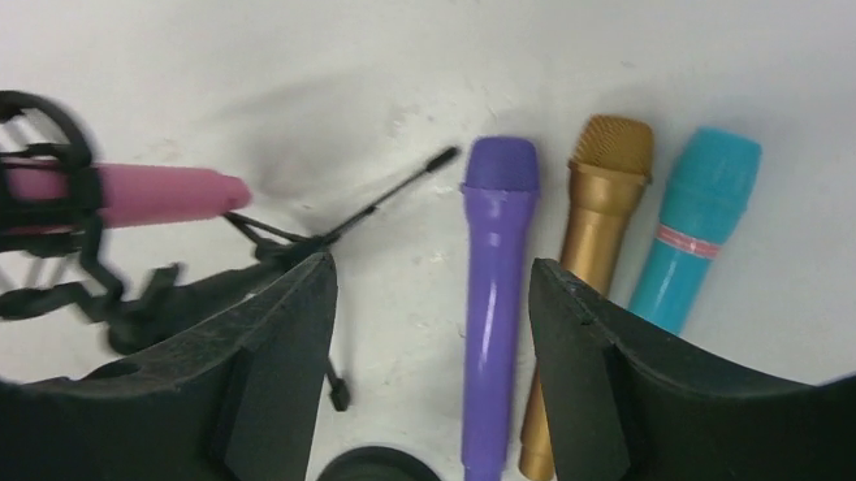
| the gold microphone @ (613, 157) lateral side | right |
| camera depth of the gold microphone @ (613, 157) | 12.6 in |
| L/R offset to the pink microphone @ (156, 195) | left 5.7 in |
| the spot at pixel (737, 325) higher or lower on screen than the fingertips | lower |
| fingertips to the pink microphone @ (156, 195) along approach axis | 4.2 in |
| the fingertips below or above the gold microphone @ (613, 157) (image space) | below |
